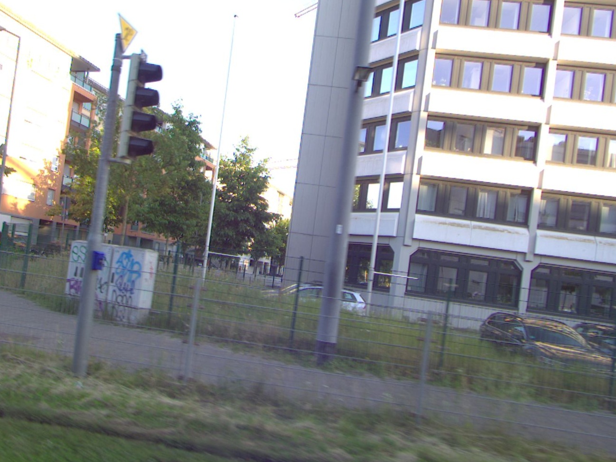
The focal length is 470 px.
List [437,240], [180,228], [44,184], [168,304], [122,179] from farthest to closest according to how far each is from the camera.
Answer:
[44,184]
[437,240]
[180,228]
[122,179]
[168,304]

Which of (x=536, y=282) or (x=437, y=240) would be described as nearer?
(x=437, y=240)

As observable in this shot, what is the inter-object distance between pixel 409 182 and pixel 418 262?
396 cm

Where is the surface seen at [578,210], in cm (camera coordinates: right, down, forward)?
(1505, -106, 2819)

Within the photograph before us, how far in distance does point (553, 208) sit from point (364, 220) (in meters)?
9.40

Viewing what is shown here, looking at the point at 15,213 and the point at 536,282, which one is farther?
the point at 15,213

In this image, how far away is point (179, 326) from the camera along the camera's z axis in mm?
8752

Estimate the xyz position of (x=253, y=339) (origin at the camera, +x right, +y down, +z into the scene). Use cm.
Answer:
(-100, 191, 847)

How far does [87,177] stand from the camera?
12.2 metres

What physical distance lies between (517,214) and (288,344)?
66.7ft

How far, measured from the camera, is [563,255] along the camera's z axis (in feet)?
80.4

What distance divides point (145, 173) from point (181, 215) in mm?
7651

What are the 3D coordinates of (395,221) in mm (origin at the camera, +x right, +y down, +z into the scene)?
(4423, -428, 24914)

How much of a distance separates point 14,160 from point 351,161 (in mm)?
35870

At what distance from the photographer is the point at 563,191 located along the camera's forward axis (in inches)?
976

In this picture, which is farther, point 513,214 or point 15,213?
point 15,213

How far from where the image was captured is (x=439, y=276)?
24728 mm

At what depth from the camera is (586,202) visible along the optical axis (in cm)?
2521

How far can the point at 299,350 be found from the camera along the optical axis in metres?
8.31

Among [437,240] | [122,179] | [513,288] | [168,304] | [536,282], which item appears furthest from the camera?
[513,288]

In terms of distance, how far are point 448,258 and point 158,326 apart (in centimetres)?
2165

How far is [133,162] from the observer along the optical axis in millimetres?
5077

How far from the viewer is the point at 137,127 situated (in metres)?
5.03
